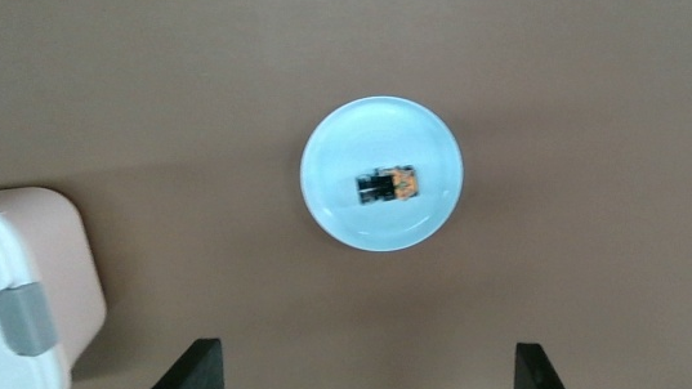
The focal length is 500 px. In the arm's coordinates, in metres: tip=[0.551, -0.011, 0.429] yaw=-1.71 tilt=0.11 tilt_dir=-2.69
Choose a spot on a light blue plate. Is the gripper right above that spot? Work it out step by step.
Light blue plate: pixel (379, 132)
Going straight down, the gripper lands at: (370, 149)
Error right in the picture ~ 0.011 m
Error up in the picture ~ 0.020 m
Picture right, in the arm's axes = (cos(yaw), sin(yaw)) = (cos(-1.71), sin(-1.71)) = (-0.139, -0.990)
Picture up, in the arm's axes = (-sin(yaw), cos(yaw)) = (0.990, -0.139)
Move = error right * picture right + error up * picture up = 0.011 * (-0.139, -0.990) + 0.020 * (0.990, -0.139) = (0.018, -0.014) m
Target = tip + move = (0.551, -0.011) + (0.018, -0.014) = (0.569, -0.025) m
Distance to move = sqrt(0.018**2 + (-0.014)**2) = 0.023 m
Lined up (within 0.02 m)? 0.023 >= 0.02, so no
